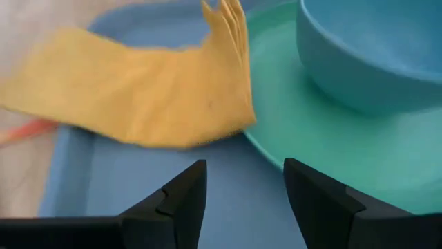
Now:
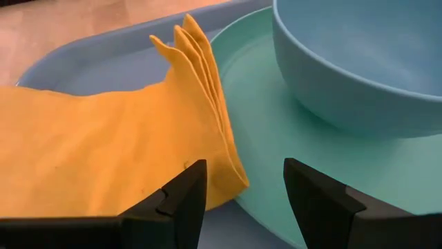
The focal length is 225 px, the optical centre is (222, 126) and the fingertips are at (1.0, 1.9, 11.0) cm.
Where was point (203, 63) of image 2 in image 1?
[237, 30]
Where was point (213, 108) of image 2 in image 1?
[237, 63]
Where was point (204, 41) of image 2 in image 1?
[241, 13]
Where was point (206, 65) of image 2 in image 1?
[239, 32]
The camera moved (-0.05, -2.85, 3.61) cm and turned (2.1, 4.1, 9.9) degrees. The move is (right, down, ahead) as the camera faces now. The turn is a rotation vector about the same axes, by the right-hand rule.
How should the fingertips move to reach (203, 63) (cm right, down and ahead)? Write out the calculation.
Match in image 1: (237, 30)
Lens distortion: small
With the camera's turn undone = (237, 30) rotated by (-2.1, -4.1, -9.9) degrees = (205, 40)
Disparity in y = 40 − 63 = -23 px
Pixels from centre = 40 − 126 = -86 px
Depth = (focal length × move down − pixels from centre × move ahead) ÷ disparity = (225 × (-2.85) − (-86) × 3.61) ÷ (-23) = (-641.25 − (-310.46)) ÷ (-23) = -330.79 ÷ (-23) = 14.4 cm
Right of the camera = (x − centre x) × depth ÷ focal length = (203 − 222) × 14.4 ÷ 225 = -1.2 cm
Down from the camera = (y − centre y) × depth ÷ focal length = (63 − 126) × 14.4 ÷ 225 = -4.0 cm
Offset = (right, down, depth) − fingertips = (-1.2, -4.0, 14.4) − (1.0, 1.9, 11.0) = (-2.2, -5.9, 3.4) cm
Would the fingertips close on that exact spot? no
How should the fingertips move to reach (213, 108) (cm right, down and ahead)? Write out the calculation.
Match in image 1: (237, 63)
Lens distortion: small
With the camera's turn undone = (237, 63) rotated by (-2.1, -4.1, -9.9) degrees = (211, 72)
Disparity in y = 72 − 108 = -36 px
Pixels from centre = 72 − 126 = -54 px
Depth = (focal length × move down − pixels from centre × move ahead) ÷ disparity = (225 × (-2.85) − (-54) × 3.61) ÷ (-36) = (-641.25 − (-194.94)) ÷ (-36) = -446.31 ÷ (-36) = 12.4 cm
Right of the camera = (x − centre x) × depth ÷ focal length = (213 − 222) × 12.4 ÷ 225 = -0.5 cm
Down from the camera = (y − centre y) × depth ÷ focal length = (108 − 126) × 12.4 ÷ 225 = -1.0 cm
Offset = (right, down, depth) − fingertips = (-0.5, -1.0, 12.4) − (1.0, 1.9, 11.0) = (-1.5, -2.9, 1.4) cm
Would the fingertips close on that exact spot? no
